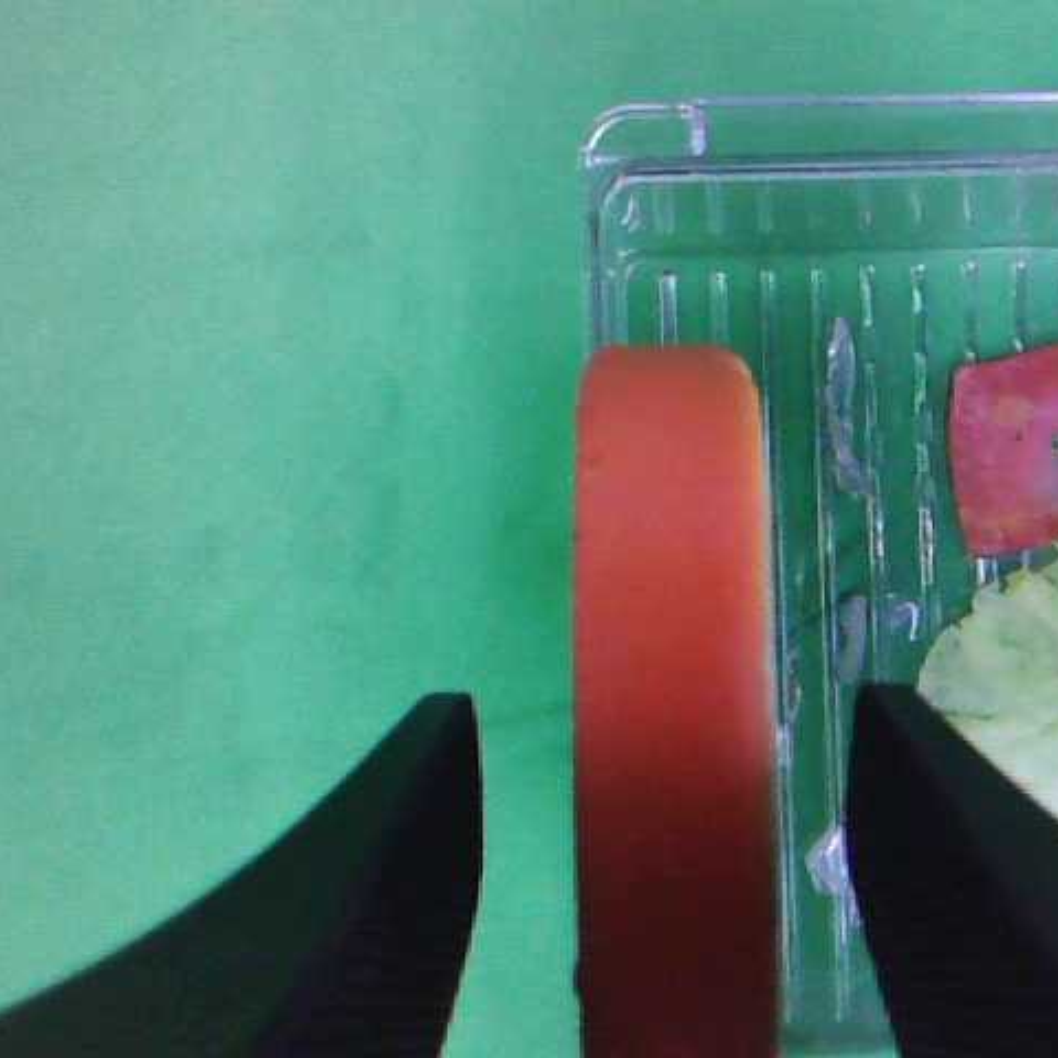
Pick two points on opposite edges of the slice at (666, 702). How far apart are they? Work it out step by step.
True size ~ 1.9 cm
Edge pixels: (577, 703), (773, 701)
Size in pixels = sqrt((773 - 577)**2 + (703 - 701)**2) = 196 px
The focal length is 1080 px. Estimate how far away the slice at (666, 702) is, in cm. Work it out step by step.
Distance from the camera = focal length * true size / size in pixels = 1080 * 1.9 / 196 = 10.5 cm
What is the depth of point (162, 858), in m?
0.229
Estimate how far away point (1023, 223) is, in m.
0.225
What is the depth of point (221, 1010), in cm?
6.4
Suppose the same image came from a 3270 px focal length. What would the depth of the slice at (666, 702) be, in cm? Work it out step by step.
Distance from the camera = focal length * true size / size in pixels = 3270 * 1.9 / 196 = 31.7 cm
